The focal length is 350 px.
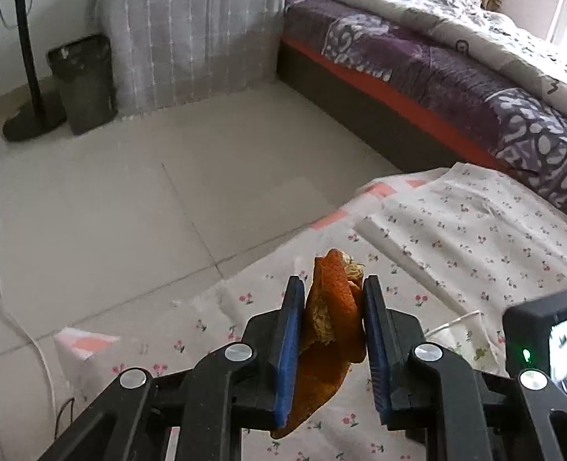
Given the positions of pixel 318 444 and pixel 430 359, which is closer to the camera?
pixel 430 359

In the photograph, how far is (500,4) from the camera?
189.1cm

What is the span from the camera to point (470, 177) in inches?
21.27

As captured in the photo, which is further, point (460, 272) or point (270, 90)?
point (270, 90)

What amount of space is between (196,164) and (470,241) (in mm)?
753

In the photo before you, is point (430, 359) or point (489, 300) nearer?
point (430, 359)

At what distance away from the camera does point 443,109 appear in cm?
70.1

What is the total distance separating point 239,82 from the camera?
4.050 feet

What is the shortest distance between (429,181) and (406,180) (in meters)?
0.050

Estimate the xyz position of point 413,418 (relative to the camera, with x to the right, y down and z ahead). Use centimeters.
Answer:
(2.6, 4.1, 6.3)

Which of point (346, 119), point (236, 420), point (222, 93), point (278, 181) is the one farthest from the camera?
point (222, 93)

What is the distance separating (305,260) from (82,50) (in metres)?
1.022

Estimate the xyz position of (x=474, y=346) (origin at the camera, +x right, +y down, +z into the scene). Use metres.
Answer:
(0.183, 0.119, 0.290)

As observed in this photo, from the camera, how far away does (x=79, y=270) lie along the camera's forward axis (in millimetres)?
687

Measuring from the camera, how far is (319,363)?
108 mm

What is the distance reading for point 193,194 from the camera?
86.0 centimetres

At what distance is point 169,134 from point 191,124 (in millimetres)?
85

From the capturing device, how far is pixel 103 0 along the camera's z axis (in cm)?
77.5

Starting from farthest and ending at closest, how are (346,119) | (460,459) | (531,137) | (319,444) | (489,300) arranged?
1. (346,119)
2. (531,137)
3. (489,300)
4. (319,444)
5. (460,459)

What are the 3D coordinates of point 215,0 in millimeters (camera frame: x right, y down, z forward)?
(-256, -750, 956)

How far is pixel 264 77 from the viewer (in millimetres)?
1271

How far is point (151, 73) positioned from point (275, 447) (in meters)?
1.137

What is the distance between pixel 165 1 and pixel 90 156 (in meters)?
0.534
